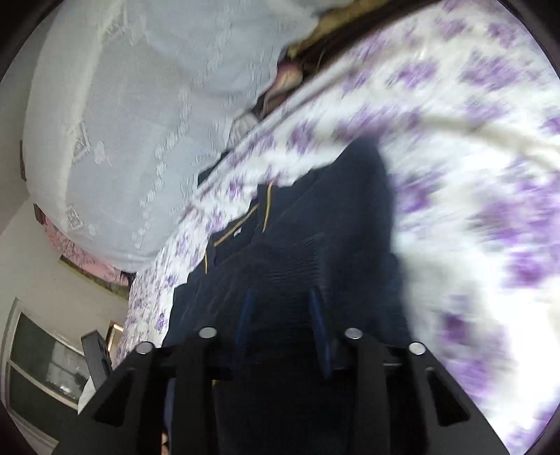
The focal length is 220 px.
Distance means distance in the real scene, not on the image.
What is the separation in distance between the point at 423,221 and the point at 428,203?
0.01 metres

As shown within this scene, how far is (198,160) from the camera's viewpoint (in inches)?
23.72

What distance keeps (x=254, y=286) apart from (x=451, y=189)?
15.9 cm

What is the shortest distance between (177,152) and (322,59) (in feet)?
1.59

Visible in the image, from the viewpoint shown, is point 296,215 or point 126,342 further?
point 126,342

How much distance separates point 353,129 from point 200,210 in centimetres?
41.6

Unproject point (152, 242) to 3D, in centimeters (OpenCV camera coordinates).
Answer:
(-58.6, 2.1, 85.6)

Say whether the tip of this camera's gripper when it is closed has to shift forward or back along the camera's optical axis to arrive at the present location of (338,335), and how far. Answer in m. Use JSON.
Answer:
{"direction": "back", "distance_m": 0.050}

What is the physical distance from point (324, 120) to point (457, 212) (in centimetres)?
18.8

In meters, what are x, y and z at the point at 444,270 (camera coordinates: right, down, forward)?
(0.080, 0.016, 0.084)

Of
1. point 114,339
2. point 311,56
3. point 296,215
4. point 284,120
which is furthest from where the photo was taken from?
point 114,339

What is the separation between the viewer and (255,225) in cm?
25.9

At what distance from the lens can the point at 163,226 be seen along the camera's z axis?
0.79 metres

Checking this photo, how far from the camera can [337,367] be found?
6.4 centimetres

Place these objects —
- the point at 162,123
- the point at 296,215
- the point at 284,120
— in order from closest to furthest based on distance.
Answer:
the point at 296,215
the point at 284,120
the point at 162,123

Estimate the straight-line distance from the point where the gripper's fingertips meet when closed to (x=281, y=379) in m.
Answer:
0.05

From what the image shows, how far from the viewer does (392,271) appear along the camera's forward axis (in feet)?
0.33

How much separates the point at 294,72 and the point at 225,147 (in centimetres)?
28.3

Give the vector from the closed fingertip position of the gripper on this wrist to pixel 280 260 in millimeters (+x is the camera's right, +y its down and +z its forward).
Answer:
(-2, -19, 38)

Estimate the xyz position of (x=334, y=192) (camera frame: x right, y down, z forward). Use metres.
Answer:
(0.040, -0.035, 0.162)

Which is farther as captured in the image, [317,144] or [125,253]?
[125,253]

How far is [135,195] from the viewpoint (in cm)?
66.9

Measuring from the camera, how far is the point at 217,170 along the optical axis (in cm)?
45.7

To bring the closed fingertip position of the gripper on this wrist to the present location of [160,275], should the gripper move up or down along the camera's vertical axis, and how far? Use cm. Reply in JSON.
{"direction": "down", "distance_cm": 7.6}

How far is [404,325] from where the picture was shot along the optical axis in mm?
86

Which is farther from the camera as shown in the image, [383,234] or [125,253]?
[125,253]

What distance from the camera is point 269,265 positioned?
0.17 metres
